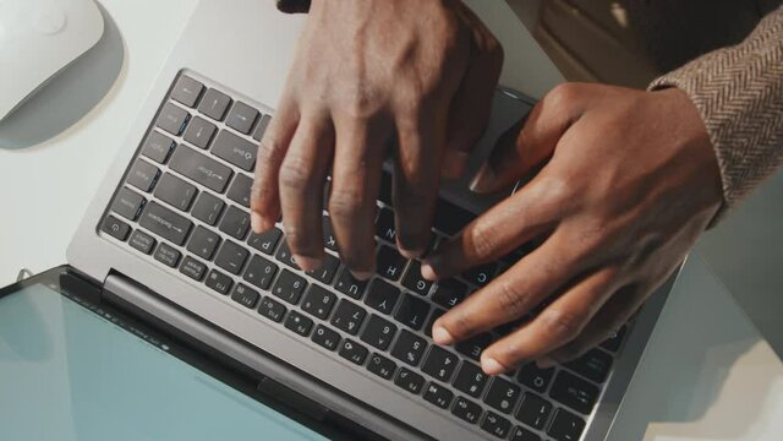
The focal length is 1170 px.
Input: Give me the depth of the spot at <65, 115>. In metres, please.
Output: It's roughly 0.768 m from the lens.
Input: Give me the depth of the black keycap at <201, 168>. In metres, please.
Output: It's roughly 0.705 m from the lens.
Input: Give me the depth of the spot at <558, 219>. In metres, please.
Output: It's roughly 0.628 m from the lens.
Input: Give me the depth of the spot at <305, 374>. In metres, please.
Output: It's roughly 0.697 m from the lens.
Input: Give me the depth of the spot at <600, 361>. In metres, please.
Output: It's roughly 0.672 m from the lens.
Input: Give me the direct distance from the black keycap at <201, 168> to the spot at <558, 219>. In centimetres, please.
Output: About 22.1 cm.
